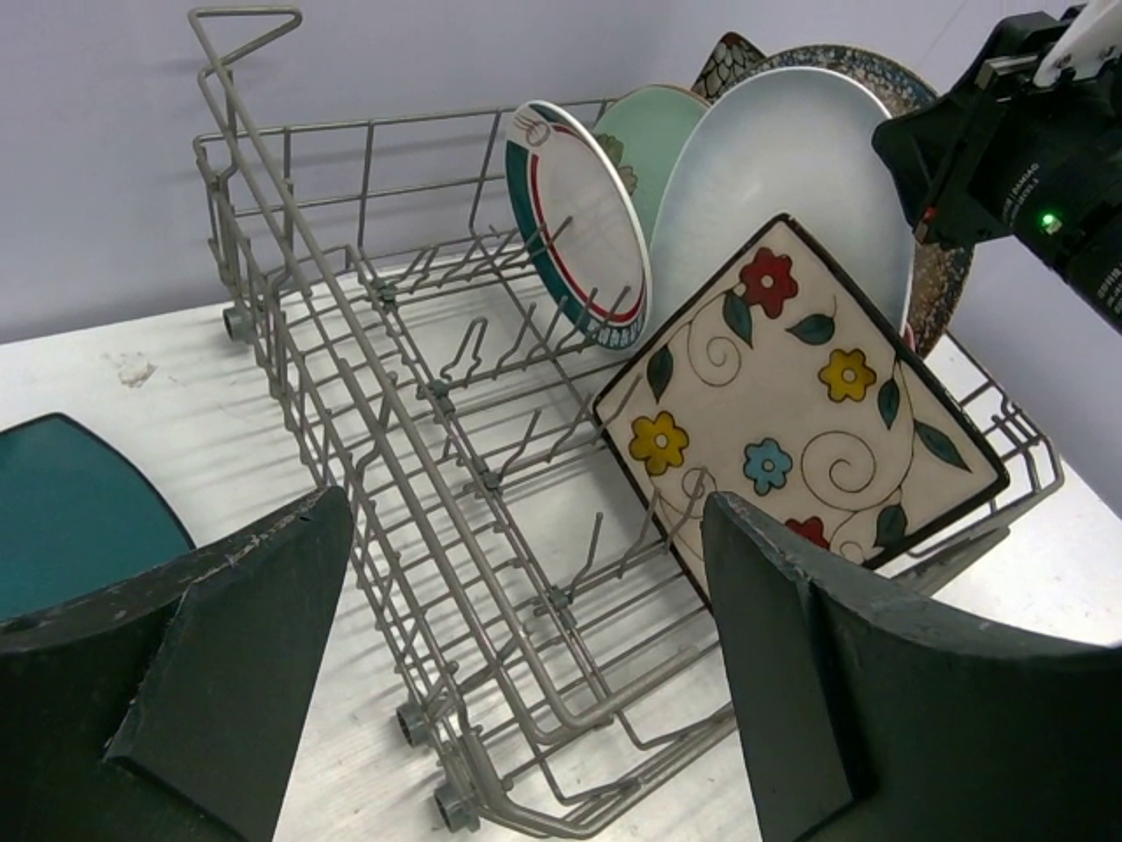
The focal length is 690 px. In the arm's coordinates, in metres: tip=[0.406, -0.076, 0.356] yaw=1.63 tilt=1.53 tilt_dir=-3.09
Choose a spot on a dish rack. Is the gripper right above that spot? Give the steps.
Dish rack: at (551, 639)
Where the gripper would land: (389, 780)
Error right in the image ≈ 0.093 m
Error up in the image ≈ 0.087 m
Image right, in the arm's axes = (cos(yaw), sin(yaw)) = (cos(1.63), sin(1.63)) = (-0.059, 0.998)
Image up, in the arm's axes = (-sin(yaw), cos(yaw)) = (-0.998, -0.059)
Move = error right * image right + error up * image up = 0.093 * (-0.059, 0.998) + 0.087 * (-0.998, -0.059) = (-0.092, 0.088) m
Goal = tip + move = (0.406, -0.076) + (-0.092, 0.088) = (0.314, 0.012) m
Distance to move = sqrt((-0.092)^2 + 0.088^2) = 0.127 m
Lined up (within 0.02 m)? 0.127 >= 0.02, so no
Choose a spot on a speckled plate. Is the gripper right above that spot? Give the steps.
Speckled plate: at (940, 271)
Where the gripper would land: (389, 780)
Error right in the image ≈ 0.300 m
Error up in the image ≈ 0.282 m
Image right, in the arm's axes = (cos(yaw), sin(yaw)) = (cos(1.63), sin(1.63)) = (-0.059, 0.998)
Image up, in the arm's axes = (-sin(yaw), cos(yaw)) = (-0.998, -0.059)
Move = error right * image right + error up * image up = 0.300 * (-0.059, 0.998) + 0.282 * (-0.998, -0.059) = (-0.299, 0.283) m
Goal = tip + move = (0.406, -0.076) + (-0.299, 0.283) = (0.107, 0.207) m
Distance to move = sqrt((-0.299)^2 + 0.283^2) = 0.412 m
Lined up (within 0.02 m)? 0.412 >= 0.02, so no
